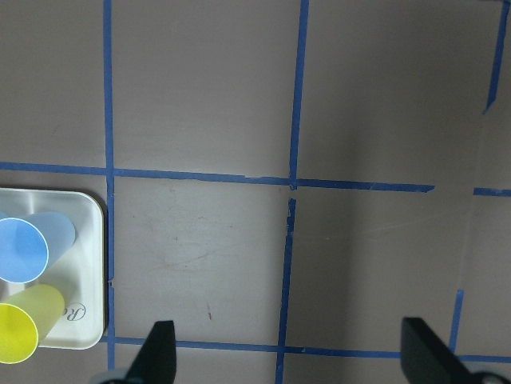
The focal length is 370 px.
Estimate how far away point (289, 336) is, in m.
0.523
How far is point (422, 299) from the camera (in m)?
0.513
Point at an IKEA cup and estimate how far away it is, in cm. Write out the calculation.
Pixel: (30, 243)
Edge pixels: (37, 213), (37, 277)
Size in pixels = 277 - 213 = 64 px
Real size ≈ 7.4 cm
Depth = focal length * real size / size in pixels = 370 * 7.4 / 64 = 42.8 cm
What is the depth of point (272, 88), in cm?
45.6
